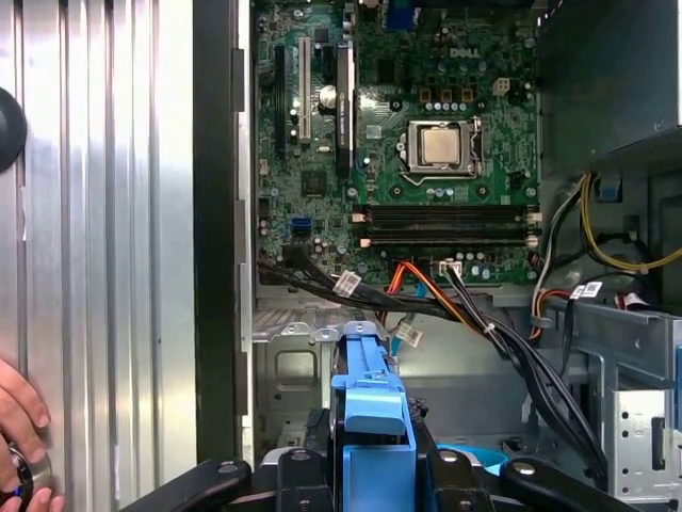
i need the depth for the point at (x=275, y=312)
Round it. -> 35 centimetres
Find which of the point at (x=286, y=485) and the point at (x=554, y=452) lies farther from the camera. -> the point at (x=554, y=452)
Compare the point at (x=569, y=429) with the point at (x=616, y=220): which one is closer to the camera? -> the point at (x=569, y=429)
Determine whether the point at (x=628, y=470) is positioned farther from the camera than the point at (x=155, y=345). Write 1 for yes and 0 for no. -> 0
Q: distance between the point at (x=286, y=485) and the point at (x=554, y=452)? Round it. -> 34 centimetres
Let me check the distance from the point at (x=628, y=470) to the point at (x=616, y=220). Round it. -> 24 centimetres
